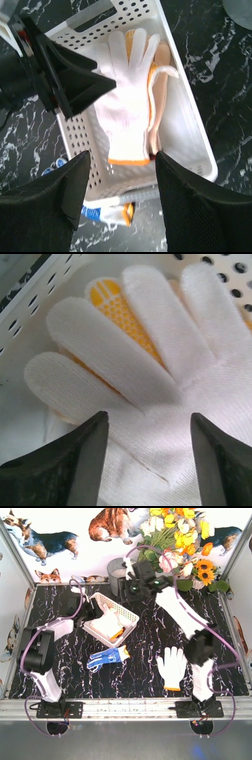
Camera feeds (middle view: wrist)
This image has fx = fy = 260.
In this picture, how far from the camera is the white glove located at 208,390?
Approximately 15.3 centimetres.

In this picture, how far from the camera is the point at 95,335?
Approximately 14.9 centimetres.

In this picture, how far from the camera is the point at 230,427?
Approximately 15.6 centimetres.

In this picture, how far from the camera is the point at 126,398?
Approximately 15.8 centimetres.

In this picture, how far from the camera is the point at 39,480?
Approximately 6.3 centimetres.

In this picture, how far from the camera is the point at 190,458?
Approximately 16.8 centimetres.

